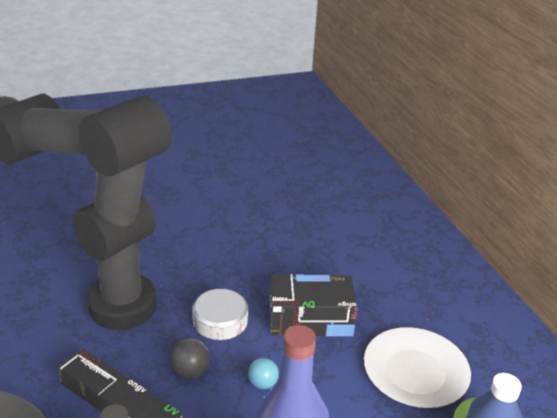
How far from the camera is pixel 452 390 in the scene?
39.73 inches

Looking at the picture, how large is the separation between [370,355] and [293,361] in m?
0.40

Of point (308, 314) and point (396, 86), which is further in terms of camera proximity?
point (396, 86)

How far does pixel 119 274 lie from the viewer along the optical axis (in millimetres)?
1053

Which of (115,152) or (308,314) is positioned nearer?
(115,152)

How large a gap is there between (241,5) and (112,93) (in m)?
2.69

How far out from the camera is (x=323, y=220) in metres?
1.35

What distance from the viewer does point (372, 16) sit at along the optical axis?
154.4 centimetres

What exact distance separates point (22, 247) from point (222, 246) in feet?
1.14

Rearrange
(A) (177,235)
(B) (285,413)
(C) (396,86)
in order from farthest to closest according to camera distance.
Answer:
(C) (396,86), (A) (177,235), (B) (285,413)

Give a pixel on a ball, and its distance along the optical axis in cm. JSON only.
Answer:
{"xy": [263, 374], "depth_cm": 98.5}

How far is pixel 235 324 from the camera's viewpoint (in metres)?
1.07

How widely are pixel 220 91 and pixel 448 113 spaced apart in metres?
0.66

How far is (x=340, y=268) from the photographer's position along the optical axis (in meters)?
1.24

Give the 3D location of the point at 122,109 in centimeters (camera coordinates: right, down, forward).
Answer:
(-19.6, -12.5, 89.2)

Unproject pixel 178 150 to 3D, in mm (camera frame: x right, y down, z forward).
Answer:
(-216, -127, 1540)

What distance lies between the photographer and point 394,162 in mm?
1542

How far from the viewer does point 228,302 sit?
1.10 m

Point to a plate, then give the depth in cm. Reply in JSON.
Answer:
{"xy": [417, 367], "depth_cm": 105.2}
